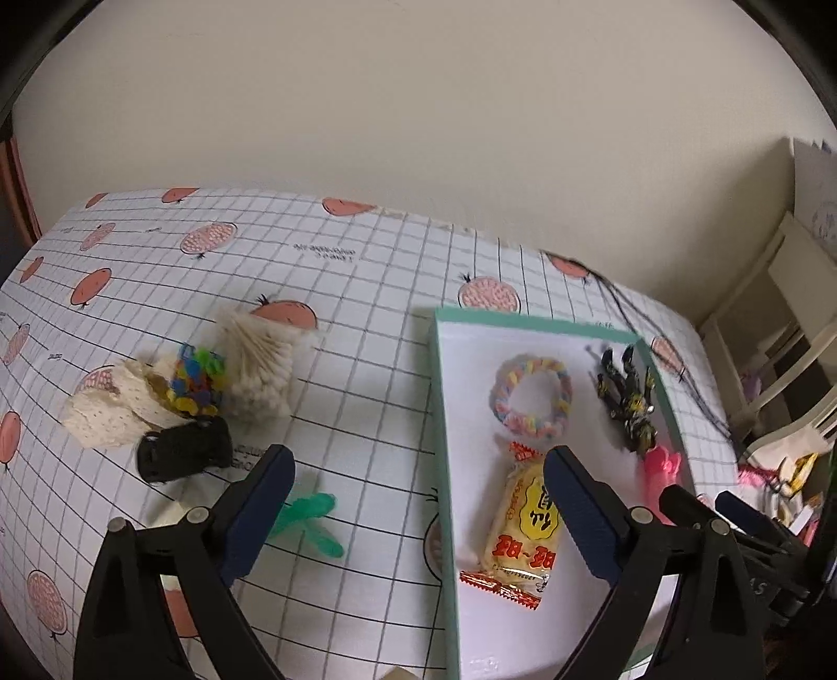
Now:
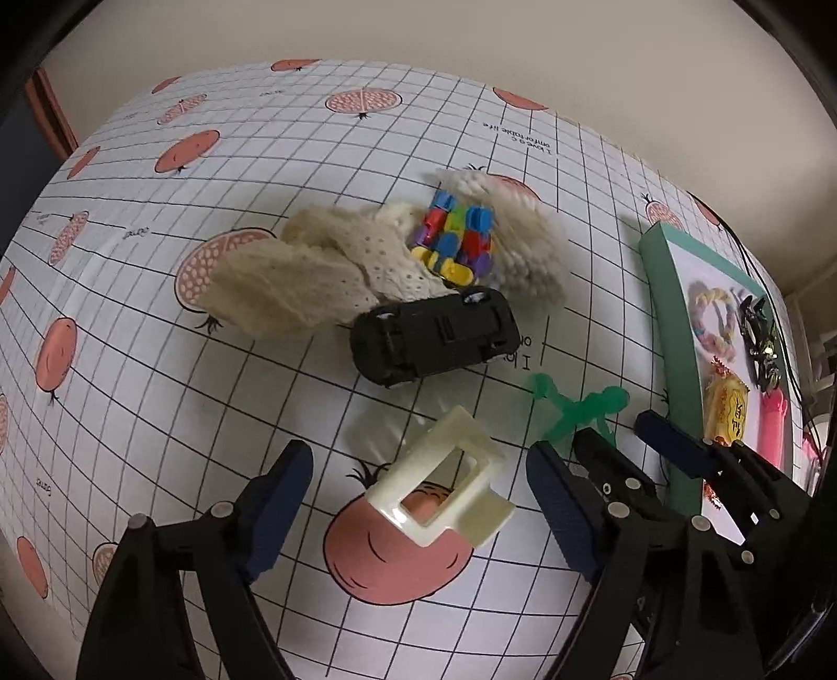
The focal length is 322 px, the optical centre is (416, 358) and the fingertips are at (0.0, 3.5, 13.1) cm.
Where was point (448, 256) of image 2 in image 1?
[180, 395]
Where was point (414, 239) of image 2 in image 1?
[170, 382]
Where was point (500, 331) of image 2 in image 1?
[218, 448]
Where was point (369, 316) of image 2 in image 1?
[145, 438]
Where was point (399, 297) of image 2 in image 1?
[159, 426]
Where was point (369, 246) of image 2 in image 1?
[130, 394]
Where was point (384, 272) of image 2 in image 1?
[142, 411]
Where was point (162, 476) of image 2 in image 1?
[63, 529]
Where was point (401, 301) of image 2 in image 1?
[161, 427]
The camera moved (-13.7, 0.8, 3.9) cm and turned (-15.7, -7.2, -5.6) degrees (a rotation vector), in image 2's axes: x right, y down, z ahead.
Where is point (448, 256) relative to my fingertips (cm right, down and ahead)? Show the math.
Same point in image 1: (180, 395)
Lens distortion: too large to triangulate
Depth by eye ~ 13.3 cm
Right of the camera ~ 1.4 cm
Down from the camera ~ -4.4 cm
From the fingertips = (right, down, depth) - fingertips = (1.4, -4.4, 13.3) - (0.0, 3.5, 13.1) = (1.4, -7.9, 0.2) cm
Would the fingertips close on that exact spot? no
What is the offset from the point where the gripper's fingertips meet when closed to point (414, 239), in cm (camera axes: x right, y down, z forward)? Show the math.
Same point in image 1: (170, 382)
Lens distortion: too large to triangulate
Depth by eye ~ 14.0 cm
Right of the camera ~ -0.1 cm
Down from the camera ~ -5.5 cm
From the fingertips = (right, down, depth) - fingertips = (-0.1, -5.5, 14.0) - (0.0, 3.5, 13.1) = (-0.1, -9.0, 0.9) cm
Would the fingertips close on that exact spot? no
